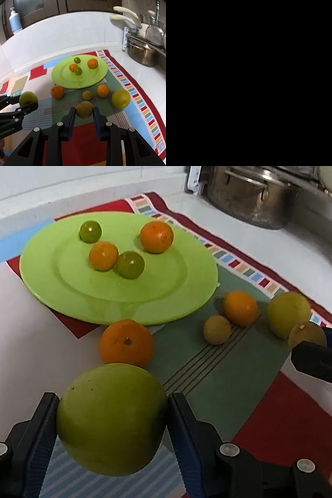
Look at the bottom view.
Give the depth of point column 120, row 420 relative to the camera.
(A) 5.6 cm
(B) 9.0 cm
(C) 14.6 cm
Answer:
(B) 9.0 cm
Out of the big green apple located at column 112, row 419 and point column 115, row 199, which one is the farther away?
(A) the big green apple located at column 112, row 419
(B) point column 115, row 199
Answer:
(B) point column 115, row 199
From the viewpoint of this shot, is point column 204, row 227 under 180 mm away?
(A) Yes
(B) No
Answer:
(B) No
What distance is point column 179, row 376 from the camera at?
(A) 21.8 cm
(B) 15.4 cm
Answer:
(A) 21.8 cm
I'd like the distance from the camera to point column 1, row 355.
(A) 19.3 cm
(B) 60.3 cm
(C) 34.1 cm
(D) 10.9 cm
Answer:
(A) 19.3 cm
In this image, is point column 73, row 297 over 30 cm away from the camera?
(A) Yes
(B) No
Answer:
(B) No
